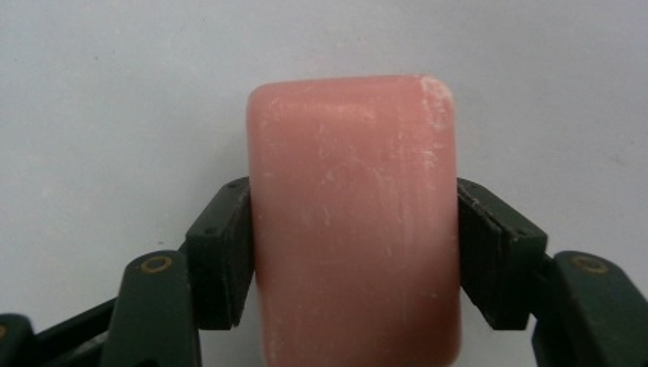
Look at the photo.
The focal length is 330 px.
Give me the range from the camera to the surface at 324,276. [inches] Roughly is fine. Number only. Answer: 3
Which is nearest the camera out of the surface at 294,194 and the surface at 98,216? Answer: surface at 294,194
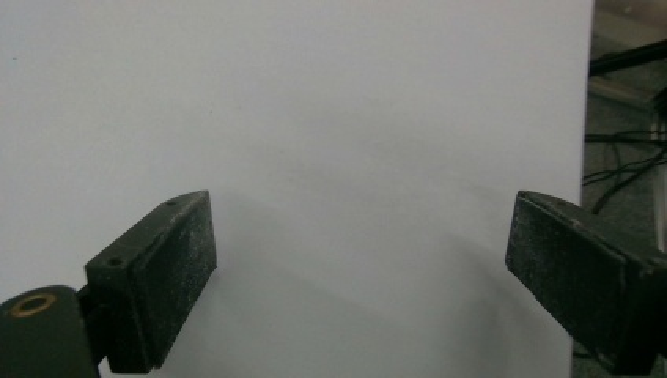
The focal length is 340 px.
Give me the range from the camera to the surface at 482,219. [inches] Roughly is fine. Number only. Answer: 5
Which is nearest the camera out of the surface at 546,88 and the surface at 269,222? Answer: surface at 269,222
